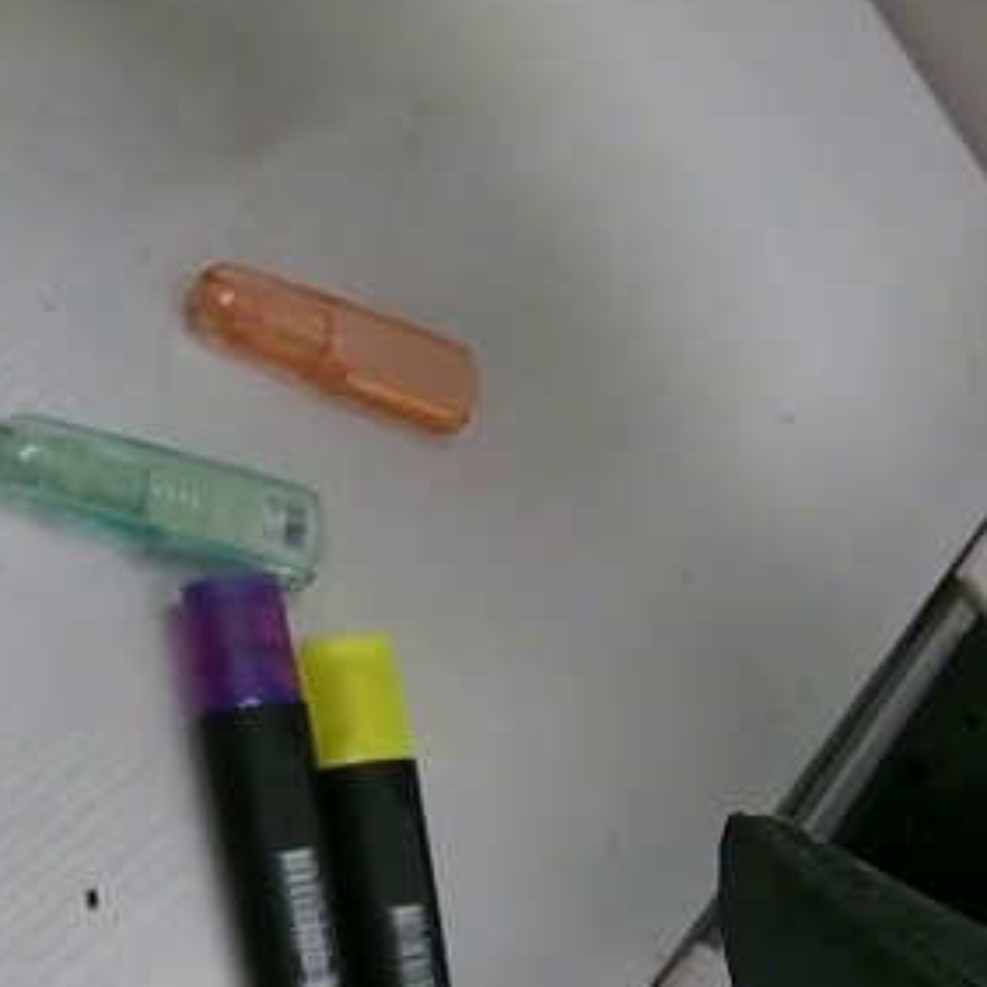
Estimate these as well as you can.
(1) Approaching the green tube to sweep it over to the orange translucent cap located at (383,362): come at it from the left or right, in camera terms?
(1) left
(2) right
Solution: (1)
(2) After rotating the photo 90 degrees clockwise, is the green tube higher or lower than the orange translucent cap located at (383,362)?
(1) higher
(2) lower
Solution: (1)
